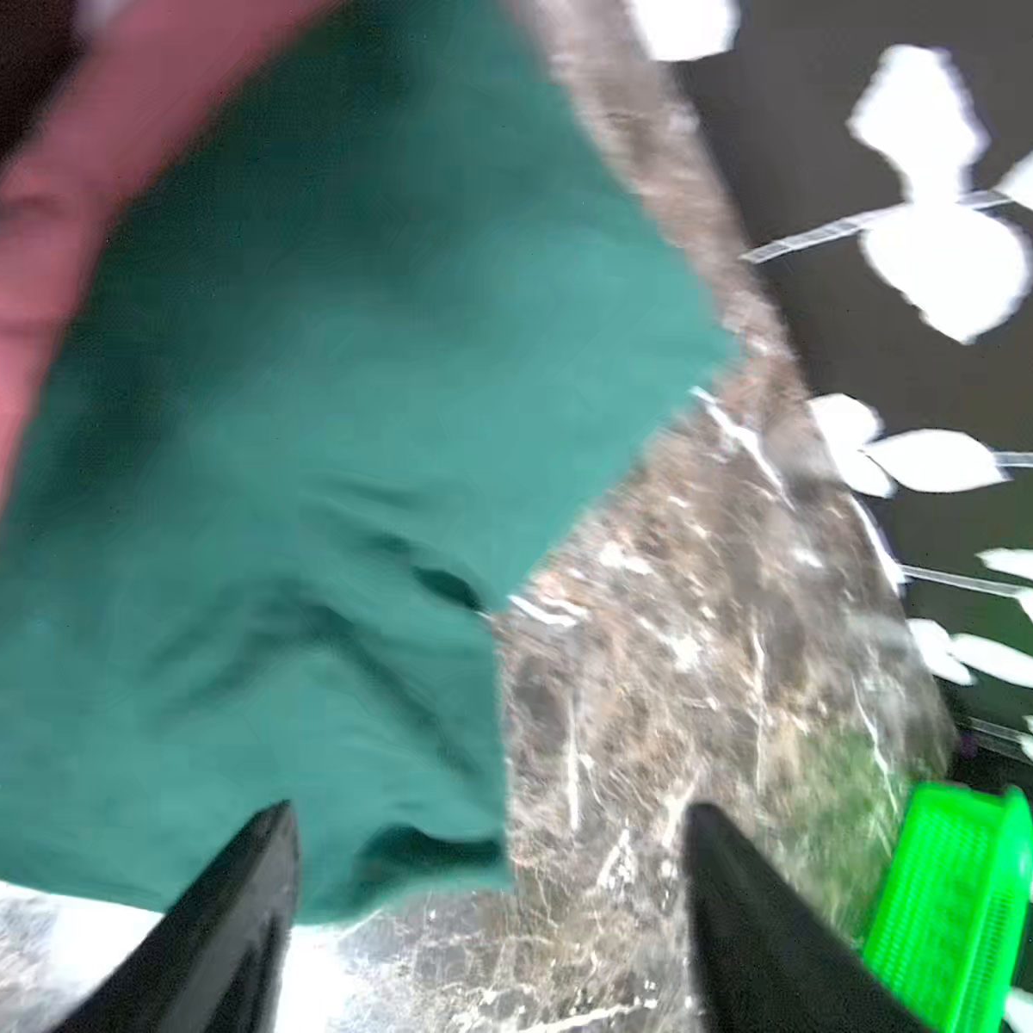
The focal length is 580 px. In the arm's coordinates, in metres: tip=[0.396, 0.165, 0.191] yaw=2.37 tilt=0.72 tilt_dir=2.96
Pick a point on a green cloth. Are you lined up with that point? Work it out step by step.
Green cloth: pixel (334, 449)
Where the gripper would land, going straight down: (290, 659)
Error right in the image: about 0.012 m
Error up in the image: about 0.058 m
Image right, in the arm's axes = (cos(yaw), sin(yaw)) = (cos(2.37), sin(2.37)) = (-0.717, 0.697)
Image up, in the arm's axes = (-sin(yaw), cos(yaw)) = (-0.697, -0.717)
Move = error right * image right + error up * image up = 0.012 * (-0.717, 0.697) + 0.058 * (-0.697, -0.717) = (-0.049, -0.033) m
New position = tip + move = (0.396, 0.165) + (-0.049, -0.033) = (0.347, 0.132) m
Length of the move = sqrt((-0.049)^2 + (-0.033)^2) = 0.059 m
Lined up (within 0.02 m)? 0.059 >= 0.02, so no
